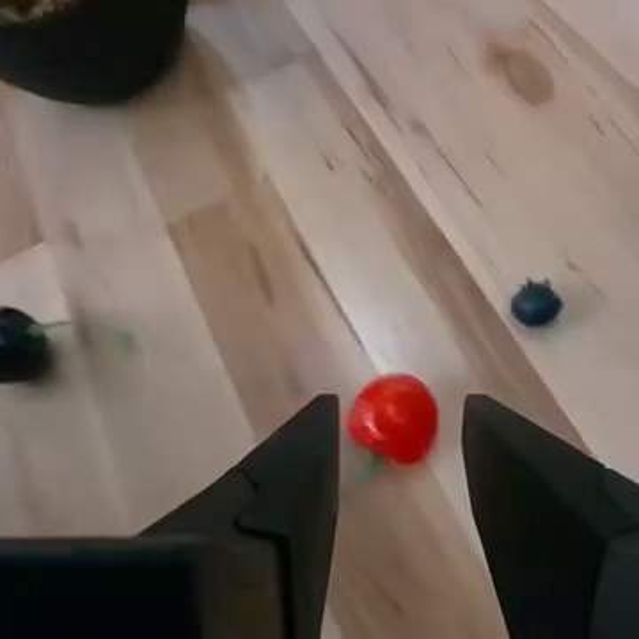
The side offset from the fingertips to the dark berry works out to 45 mm right.
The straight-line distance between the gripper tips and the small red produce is 53 mm.
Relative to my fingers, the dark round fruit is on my left.
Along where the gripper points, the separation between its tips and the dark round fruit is 75 mm.
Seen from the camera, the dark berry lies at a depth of 180 mm.
